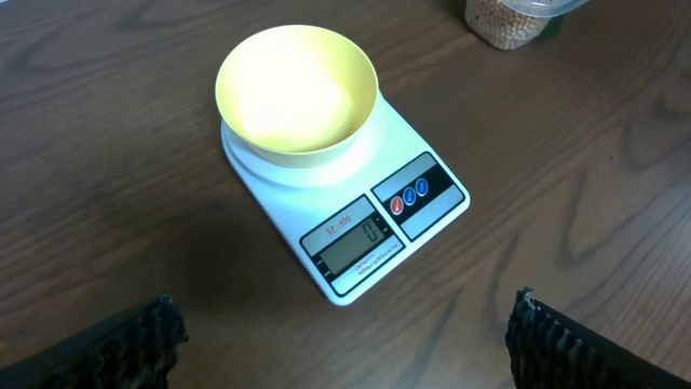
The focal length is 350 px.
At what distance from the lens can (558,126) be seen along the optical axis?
1.208ft

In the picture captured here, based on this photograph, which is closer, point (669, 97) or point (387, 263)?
point (387, 263)

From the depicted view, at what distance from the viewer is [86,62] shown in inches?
13.99

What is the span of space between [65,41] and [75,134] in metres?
0.123

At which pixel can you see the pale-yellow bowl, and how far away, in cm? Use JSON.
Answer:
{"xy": [297, 91], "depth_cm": 30.6}

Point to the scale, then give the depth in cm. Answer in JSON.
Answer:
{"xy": [283, 203], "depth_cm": 28.3}

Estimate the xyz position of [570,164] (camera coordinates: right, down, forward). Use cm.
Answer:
(22.3, -3.0, 34.9)

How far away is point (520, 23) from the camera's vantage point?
366 millimetres

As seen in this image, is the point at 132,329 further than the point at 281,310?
No

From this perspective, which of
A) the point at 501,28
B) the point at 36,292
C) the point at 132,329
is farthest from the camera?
the point at 501,28

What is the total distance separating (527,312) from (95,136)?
0.371 meters

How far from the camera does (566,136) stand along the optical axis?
36.3cm

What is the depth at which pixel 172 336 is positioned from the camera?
96 mm

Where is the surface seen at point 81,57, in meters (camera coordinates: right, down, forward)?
(-0.275, -0.141, 0.357)

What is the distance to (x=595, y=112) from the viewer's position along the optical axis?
381 mm

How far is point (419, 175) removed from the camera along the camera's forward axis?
1.007ft

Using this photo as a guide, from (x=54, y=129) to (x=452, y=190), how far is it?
1.205 ft

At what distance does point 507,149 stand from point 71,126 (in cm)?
41.8

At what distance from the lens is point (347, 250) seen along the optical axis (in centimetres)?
27.5
